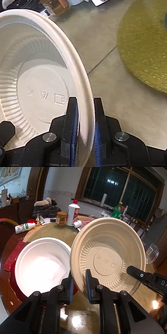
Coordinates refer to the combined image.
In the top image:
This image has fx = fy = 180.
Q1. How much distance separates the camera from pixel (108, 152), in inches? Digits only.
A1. 3

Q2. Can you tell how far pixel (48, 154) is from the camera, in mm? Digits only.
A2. 77

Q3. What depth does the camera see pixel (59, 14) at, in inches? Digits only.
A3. 21

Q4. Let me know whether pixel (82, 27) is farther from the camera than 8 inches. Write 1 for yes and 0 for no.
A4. 1

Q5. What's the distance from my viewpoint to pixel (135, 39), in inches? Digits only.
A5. 13

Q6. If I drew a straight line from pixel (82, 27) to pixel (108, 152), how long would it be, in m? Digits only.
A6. 0.45

